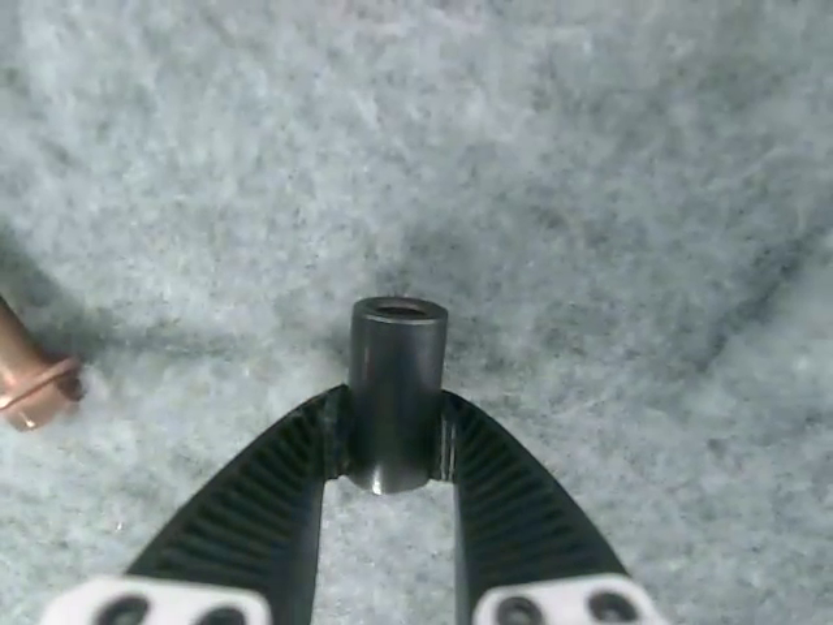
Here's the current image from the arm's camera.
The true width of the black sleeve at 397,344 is 1.7 centimeters.
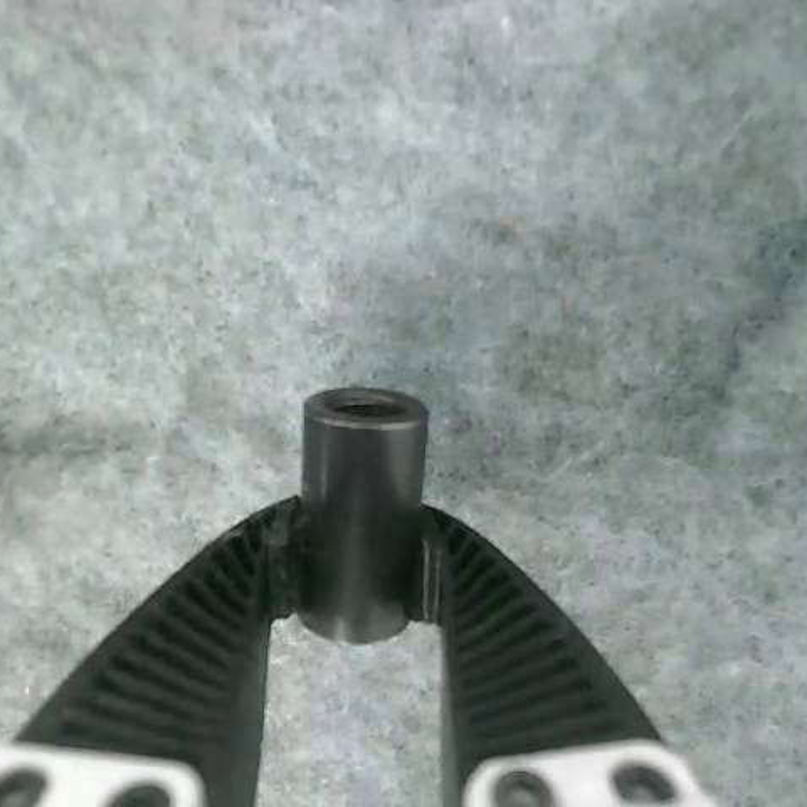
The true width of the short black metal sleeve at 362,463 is 1.8 centimeters.
